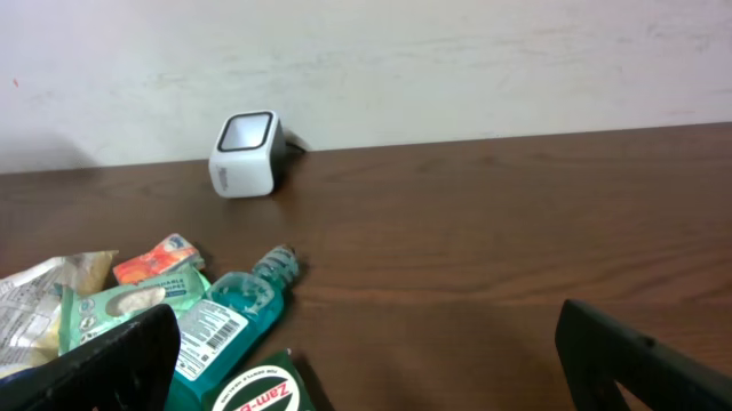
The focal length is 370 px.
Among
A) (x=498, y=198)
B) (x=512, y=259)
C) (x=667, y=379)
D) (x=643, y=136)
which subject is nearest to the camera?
(x=667, y=379)

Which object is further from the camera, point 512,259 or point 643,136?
point 643,136

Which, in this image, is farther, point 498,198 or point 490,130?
point 490,130

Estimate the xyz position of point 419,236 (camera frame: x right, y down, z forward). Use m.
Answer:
(0.058, 0.034, 0.381)

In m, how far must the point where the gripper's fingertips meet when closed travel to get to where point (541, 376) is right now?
0.201

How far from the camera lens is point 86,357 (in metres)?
0.072

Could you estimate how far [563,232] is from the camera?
355 millimetres

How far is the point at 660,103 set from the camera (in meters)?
0.503

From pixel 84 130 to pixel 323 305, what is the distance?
0.600m

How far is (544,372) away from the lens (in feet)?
0.791

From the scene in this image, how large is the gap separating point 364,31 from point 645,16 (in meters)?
0.350

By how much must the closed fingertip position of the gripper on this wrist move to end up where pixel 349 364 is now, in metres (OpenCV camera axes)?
(-0.009, 0.082, 0.173)

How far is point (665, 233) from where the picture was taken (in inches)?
13.12

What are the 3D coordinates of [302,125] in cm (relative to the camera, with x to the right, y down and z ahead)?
(-9.5, -12.5, 58.6)

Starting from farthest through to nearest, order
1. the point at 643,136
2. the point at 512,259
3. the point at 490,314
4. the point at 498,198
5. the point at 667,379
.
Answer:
the point at 643,136 → the point at 498,198 → the point at 512,259 → the point at 490,314 → the point at 667,379

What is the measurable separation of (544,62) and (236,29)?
16.90 inches

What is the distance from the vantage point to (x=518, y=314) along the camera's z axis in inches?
11.14

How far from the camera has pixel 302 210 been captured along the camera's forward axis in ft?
1.502

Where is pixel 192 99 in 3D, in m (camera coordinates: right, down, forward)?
(-0.271, -0.166, 0.589)

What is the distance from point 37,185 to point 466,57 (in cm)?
75.8

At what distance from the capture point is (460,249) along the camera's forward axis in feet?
1.164

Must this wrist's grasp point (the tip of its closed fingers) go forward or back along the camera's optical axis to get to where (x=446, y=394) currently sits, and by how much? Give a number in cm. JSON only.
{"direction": "forward", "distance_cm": 14.4}

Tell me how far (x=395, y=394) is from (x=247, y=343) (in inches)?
4.48

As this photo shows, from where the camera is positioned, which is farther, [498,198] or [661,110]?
[661,110]

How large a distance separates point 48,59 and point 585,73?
0.808m

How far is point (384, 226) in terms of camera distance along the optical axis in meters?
0.403

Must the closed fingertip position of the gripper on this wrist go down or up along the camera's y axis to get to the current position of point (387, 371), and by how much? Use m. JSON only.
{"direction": "down", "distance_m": 0.083}
